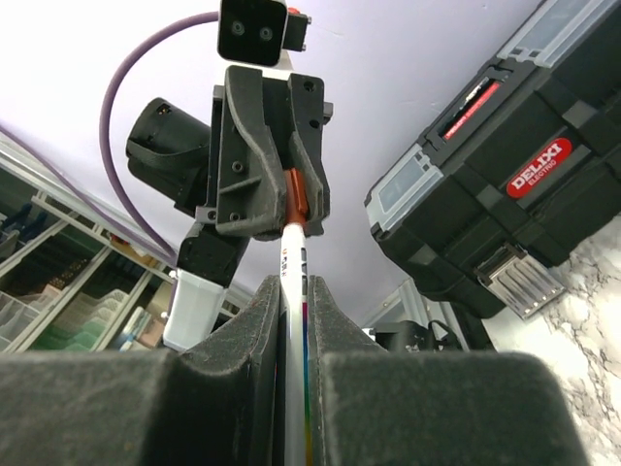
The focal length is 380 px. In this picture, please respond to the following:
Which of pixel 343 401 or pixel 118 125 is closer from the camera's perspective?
pixel 343 401

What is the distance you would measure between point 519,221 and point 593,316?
13.2 centimetres

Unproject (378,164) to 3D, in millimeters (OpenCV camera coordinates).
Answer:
(111, -119, 645)

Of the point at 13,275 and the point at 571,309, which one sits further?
the point at 13,275

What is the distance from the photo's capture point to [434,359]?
0.04m

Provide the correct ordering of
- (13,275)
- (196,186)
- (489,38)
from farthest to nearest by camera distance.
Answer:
(13,275)
(489,38)
(196,186)

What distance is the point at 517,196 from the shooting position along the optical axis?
0.43m

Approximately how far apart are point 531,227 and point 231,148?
0.37 metres

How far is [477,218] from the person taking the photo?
45.1 centimetres

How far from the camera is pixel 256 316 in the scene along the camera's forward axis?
10.6cm

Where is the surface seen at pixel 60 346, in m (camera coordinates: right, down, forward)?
(-1.339, 0.588, 1.998)

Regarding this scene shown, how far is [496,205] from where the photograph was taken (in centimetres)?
43.2

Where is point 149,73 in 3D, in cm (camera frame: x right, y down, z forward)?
(-25.2, -25.0, 58.3)

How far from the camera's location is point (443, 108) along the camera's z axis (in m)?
0.59

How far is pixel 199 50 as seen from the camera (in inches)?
22.20

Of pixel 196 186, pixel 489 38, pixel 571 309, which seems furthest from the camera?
pixel 489 38

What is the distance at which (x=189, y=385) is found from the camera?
3.8cm

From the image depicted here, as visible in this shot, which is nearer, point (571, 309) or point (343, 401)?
point (343, 401)

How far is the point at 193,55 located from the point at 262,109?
0.43 meters

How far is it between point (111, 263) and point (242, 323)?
2.89m

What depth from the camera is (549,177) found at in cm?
42.2

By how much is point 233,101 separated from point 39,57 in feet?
1.84

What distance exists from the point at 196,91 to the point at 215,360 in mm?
598
